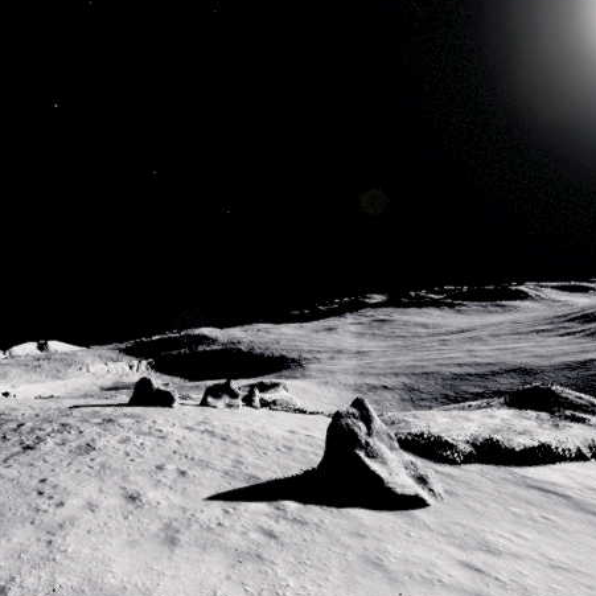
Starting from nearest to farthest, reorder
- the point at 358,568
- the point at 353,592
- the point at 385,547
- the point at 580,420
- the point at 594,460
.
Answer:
the point at 353,592
the point at 358,568
the point at 385,547
the point at 594,460
the point at 580,420

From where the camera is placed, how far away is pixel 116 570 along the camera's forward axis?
7728 mm

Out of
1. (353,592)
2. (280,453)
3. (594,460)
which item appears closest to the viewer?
(353,592)

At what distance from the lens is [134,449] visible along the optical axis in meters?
16.1

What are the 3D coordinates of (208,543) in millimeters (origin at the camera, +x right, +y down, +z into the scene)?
(-1803, 4885, 8969)

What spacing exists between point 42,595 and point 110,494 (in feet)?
14.4

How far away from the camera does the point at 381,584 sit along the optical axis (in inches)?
318

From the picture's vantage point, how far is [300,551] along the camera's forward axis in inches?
355

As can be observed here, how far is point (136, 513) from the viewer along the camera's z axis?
10204 millimetres

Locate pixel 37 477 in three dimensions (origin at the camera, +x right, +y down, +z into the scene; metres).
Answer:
(-7.42, 5.09, 12.55)

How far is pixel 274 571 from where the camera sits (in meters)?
8.15

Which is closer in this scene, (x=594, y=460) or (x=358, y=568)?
(x=358, y=568)

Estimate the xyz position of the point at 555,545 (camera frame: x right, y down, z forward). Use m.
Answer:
(6.13, 5.85, 10.77)

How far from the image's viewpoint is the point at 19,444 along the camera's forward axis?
54.3ft

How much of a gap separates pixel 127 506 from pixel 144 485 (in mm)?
1590

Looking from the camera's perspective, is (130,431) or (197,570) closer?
(197,570)

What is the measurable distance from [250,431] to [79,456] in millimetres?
8241

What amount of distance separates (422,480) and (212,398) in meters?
24.4

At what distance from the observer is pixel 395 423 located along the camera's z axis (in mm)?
27516

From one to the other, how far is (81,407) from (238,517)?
70.1ft

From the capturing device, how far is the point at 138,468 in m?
13.7

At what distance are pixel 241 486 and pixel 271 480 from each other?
120 cm

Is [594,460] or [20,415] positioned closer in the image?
[594,460]
